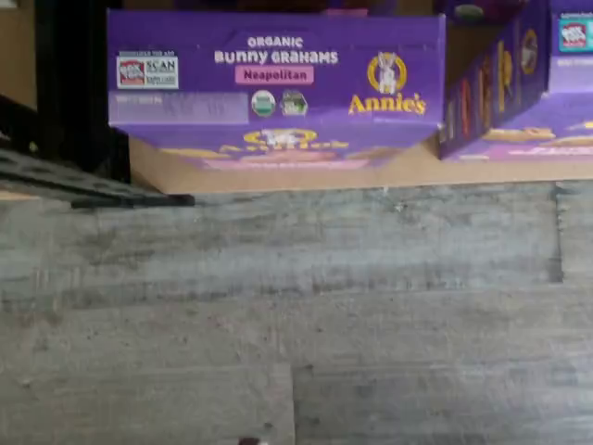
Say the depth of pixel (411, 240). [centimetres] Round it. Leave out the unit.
50
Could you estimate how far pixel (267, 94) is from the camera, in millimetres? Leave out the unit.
226
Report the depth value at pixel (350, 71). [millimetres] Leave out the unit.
225
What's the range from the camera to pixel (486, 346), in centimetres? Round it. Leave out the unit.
49
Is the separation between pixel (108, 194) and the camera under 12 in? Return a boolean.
false
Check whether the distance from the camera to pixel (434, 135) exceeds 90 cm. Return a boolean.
false
